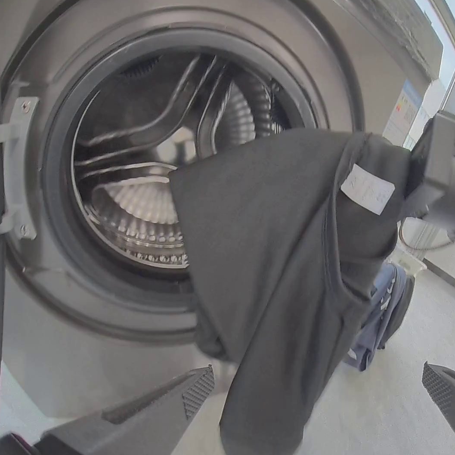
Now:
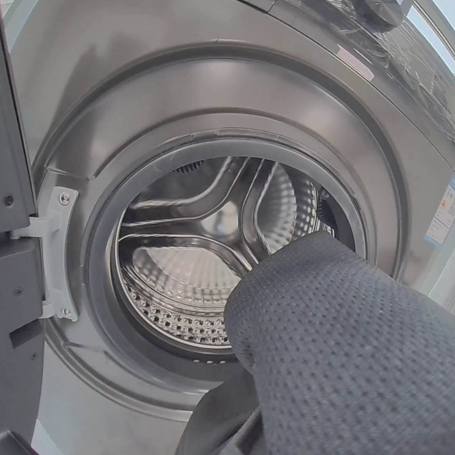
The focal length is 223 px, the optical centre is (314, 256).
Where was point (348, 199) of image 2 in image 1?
[298, 89]
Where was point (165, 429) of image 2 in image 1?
[139, 359]
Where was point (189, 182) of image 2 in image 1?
[143, 115]
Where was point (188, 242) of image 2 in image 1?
[145, 173]
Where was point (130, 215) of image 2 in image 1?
[85, 152]
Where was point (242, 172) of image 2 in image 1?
[195, 95]
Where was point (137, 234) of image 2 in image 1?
[94, 171]
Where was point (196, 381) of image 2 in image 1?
[162, 295]
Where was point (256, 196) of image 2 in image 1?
[212, 122]
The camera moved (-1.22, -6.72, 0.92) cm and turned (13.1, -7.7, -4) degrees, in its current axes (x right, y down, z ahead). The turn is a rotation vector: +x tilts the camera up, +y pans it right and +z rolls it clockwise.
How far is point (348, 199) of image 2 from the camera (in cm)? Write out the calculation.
Match in image 1: (298, 89)
Lens distortion: too large to triangulate
Depth ≈ 23.1 cm
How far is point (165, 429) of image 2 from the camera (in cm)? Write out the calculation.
Match in image 1: (139, 359)
Lens distortion: too large to triangulate
Depth ≈ 24.3 cm
